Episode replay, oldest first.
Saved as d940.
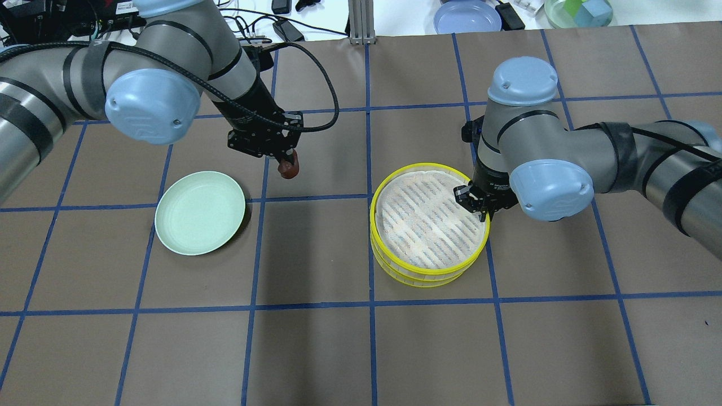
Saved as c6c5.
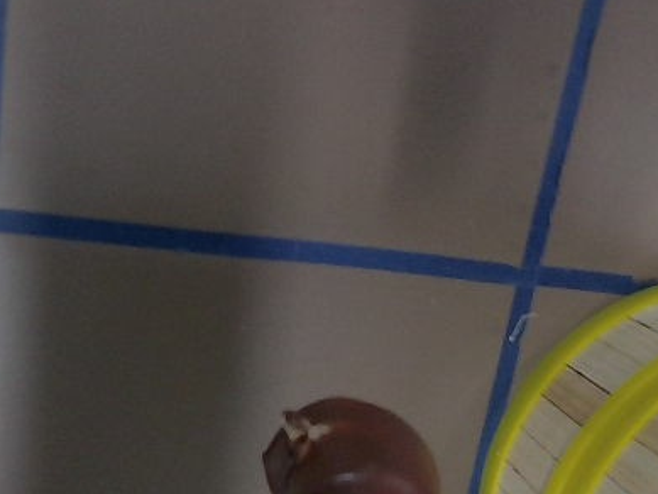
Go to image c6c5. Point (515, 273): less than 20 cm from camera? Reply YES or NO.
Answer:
NO
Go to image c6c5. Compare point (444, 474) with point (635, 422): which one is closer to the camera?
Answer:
point (635, 422)
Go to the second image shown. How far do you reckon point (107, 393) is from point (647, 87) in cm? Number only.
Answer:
27.7
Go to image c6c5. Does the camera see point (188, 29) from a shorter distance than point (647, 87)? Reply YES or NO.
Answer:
YES
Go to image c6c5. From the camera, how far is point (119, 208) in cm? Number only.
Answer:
32.3
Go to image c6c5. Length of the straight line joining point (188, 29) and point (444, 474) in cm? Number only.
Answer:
23.7
